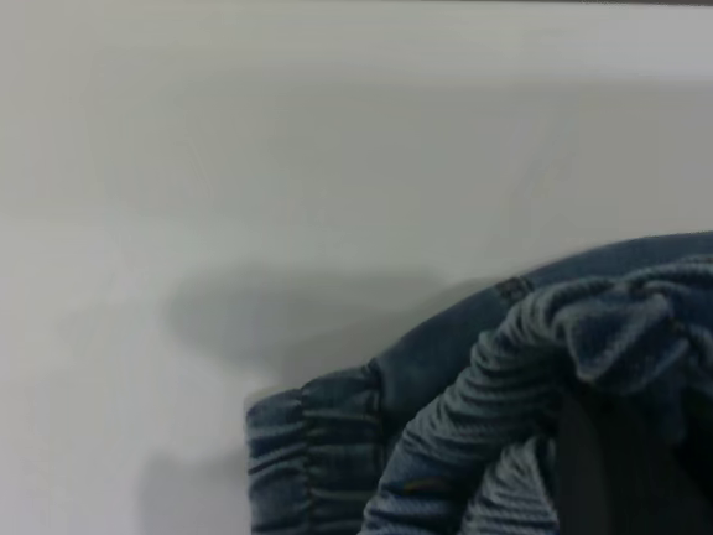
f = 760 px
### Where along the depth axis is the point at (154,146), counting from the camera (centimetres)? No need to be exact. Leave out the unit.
27

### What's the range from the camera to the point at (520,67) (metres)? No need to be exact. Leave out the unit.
0.29

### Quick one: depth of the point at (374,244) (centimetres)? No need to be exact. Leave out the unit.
27

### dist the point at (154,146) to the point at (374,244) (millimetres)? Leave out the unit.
86

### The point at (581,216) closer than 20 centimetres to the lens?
nope

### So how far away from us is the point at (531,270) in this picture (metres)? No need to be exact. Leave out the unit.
0.27

